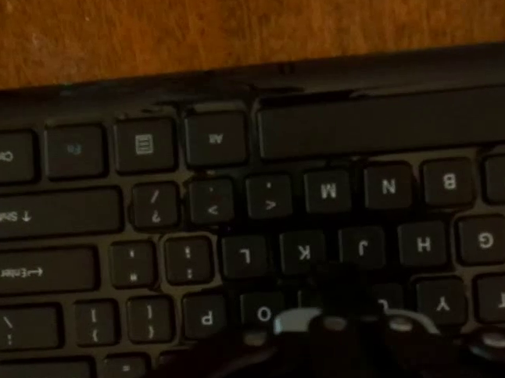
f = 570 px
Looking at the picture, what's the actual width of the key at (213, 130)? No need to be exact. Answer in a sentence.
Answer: The breadth of the key at (213, 130) is about 0.02 m.
